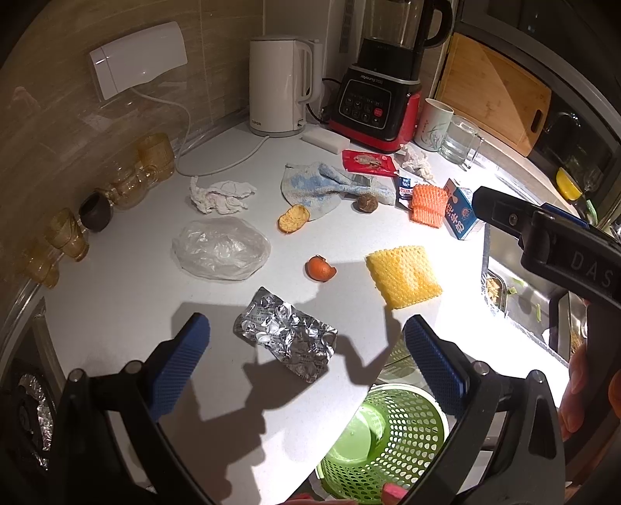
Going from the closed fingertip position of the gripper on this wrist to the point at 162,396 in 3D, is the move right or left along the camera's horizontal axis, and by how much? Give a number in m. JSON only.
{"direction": "left", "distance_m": 0.051}

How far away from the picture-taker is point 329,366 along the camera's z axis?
0.255m

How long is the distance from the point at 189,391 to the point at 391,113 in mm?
615

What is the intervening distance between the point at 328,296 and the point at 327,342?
65 millimetres

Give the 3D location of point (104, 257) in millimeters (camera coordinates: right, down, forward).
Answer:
(-359, 8, 315)

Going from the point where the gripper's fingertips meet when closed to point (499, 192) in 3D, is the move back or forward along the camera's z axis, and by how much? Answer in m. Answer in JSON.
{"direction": "back", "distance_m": 0.040}

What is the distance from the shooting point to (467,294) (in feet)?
1.037

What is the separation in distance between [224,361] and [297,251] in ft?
0.590

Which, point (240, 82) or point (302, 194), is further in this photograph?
point (240, 82)

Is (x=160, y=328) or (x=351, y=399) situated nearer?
(x=351, y=399)

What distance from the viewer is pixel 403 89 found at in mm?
401

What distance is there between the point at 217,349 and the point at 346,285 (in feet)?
0.609

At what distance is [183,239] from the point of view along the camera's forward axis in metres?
0.307

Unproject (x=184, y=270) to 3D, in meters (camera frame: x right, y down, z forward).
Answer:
(-0.178, 0.025, 0.316)

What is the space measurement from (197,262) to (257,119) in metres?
0.397

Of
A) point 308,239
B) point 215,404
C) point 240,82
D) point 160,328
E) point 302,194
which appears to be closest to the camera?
point 215,404

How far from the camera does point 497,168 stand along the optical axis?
521mm

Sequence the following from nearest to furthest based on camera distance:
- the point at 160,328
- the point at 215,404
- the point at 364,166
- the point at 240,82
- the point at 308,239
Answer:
the point at 215,404 → the point at 160,328 → the point at 308,239 → the point at 364,166 → the point at 240,82

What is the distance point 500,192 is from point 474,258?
341 mm

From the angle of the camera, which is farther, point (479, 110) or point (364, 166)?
point (479, 110)

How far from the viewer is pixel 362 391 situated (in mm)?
238

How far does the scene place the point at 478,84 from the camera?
46.5 centimetres

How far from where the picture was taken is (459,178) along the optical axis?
0.505 metres

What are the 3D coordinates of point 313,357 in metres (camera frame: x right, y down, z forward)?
(0.008, 0.121, 0.259)

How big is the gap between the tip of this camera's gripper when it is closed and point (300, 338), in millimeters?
156

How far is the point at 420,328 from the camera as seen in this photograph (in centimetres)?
9.8

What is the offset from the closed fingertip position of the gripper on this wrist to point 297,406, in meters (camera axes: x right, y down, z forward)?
(-0.009, 0.135, 0.095)
